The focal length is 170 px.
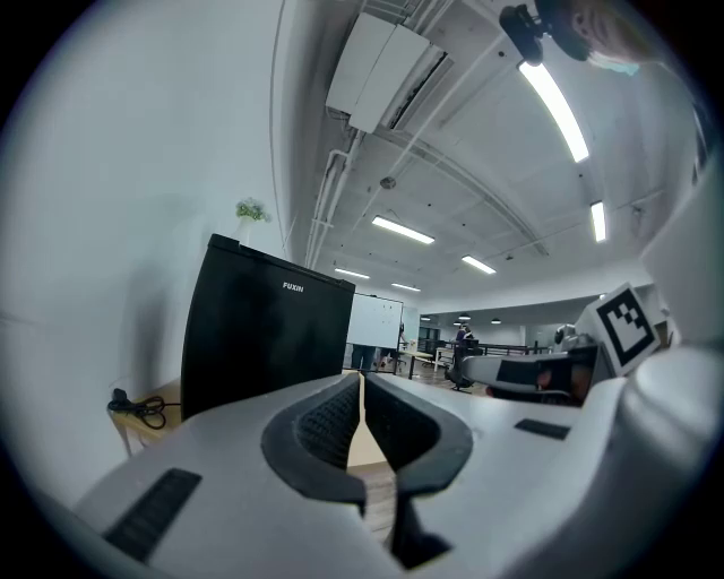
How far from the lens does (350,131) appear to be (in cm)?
140.7

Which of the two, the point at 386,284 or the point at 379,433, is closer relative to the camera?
the point at 379,433

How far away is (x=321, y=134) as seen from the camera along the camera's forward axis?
6.006 ft

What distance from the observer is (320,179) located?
272.0 centimetres

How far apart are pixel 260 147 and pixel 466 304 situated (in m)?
6.09

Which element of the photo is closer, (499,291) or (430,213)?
(430,213)

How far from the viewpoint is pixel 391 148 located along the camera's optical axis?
2102mm

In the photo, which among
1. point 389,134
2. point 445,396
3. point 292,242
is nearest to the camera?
point 445,396

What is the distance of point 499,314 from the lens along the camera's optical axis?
15.111 feet

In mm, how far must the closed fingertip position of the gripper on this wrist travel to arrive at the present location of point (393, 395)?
34

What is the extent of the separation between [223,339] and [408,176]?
3.29 meters

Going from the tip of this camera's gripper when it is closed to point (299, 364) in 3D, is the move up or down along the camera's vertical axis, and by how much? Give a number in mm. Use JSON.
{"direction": "down", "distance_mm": 136}

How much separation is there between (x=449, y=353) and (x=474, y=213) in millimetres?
4173

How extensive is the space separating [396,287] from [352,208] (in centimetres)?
313.8

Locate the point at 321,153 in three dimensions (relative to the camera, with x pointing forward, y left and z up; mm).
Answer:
(2213, 623, 2137)

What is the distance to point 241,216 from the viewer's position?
570 mm

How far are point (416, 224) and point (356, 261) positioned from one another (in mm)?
2482

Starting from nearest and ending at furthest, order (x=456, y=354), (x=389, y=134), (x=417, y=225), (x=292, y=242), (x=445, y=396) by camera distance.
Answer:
(x=445, y=396)
(x=389, y=134)
(x=456, y=354)
(x=292, y=242)
(x=417, y=225)

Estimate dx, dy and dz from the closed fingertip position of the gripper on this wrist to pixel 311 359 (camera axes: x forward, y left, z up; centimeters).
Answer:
(31.2, 14.0, -12.9)

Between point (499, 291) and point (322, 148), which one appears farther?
point (499, 291)

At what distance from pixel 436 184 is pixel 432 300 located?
3.87 m

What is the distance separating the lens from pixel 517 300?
4039mm

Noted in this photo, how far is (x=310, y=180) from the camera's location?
8.686ft

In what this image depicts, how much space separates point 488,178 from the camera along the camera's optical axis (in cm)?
202.4

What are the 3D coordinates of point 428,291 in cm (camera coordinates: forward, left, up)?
(576.6, -232.5, -4.6)

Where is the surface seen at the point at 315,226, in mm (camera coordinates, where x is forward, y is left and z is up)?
(3032, 876, 1186)

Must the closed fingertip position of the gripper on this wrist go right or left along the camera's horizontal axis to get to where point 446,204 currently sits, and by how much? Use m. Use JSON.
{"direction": "right", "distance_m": 1.693}
